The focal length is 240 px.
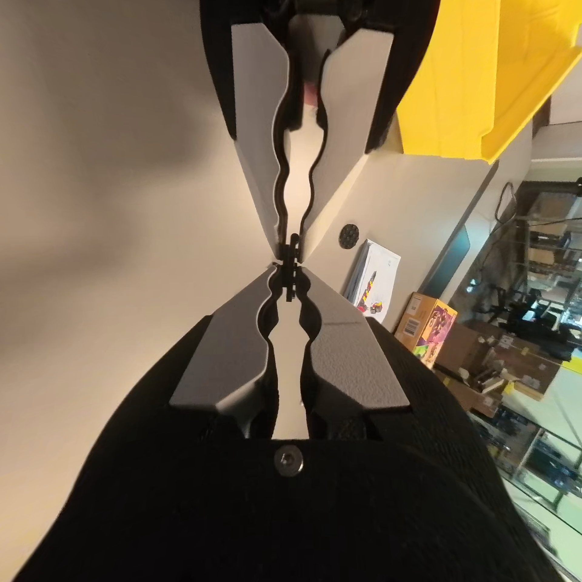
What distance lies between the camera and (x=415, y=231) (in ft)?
1.321

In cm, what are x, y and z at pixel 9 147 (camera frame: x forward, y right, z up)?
(13.4, -15.4, 7.9)

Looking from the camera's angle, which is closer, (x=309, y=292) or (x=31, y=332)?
(x=309, y=292)

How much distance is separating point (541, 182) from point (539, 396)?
11.999 ft

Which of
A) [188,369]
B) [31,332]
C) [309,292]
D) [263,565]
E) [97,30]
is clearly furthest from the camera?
[31,332]

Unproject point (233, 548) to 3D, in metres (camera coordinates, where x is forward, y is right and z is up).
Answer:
(0.040, -0.009, -0.042)

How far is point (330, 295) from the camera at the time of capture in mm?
108

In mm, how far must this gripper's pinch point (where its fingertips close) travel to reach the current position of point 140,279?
125

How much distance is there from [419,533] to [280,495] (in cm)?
2.4

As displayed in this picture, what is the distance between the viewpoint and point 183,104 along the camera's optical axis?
171 mm

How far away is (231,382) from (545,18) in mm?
505

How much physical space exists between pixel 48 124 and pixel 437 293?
0.625m

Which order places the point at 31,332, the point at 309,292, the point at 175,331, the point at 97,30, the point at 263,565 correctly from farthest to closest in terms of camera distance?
the point at 175,331
the point at 31,332
the point at 97,30
the point at 309,292
the point at 263,565

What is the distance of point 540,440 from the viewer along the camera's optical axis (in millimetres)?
4204

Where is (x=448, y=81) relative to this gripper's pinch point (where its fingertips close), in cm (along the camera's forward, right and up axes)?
(7.1, 14.5, 17.9)

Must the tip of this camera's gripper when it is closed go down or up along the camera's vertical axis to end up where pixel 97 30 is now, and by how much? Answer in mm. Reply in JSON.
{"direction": "up", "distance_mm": 133}

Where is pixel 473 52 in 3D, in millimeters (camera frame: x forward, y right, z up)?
(198, 147, 193)

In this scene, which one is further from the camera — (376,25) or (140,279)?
(140,279)

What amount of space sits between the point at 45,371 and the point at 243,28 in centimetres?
24.3

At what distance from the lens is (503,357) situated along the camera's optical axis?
10.252 feet

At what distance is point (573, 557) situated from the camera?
2.926m

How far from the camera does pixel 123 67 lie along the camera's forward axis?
148 mm

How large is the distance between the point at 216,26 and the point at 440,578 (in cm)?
17.4

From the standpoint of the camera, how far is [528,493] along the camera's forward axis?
3876 millimetres

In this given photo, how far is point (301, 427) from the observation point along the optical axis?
1.331 feet

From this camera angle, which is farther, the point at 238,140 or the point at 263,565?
the point at 238,140

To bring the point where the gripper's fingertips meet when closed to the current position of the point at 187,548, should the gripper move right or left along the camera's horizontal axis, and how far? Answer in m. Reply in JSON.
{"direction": "left", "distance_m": 0.017}
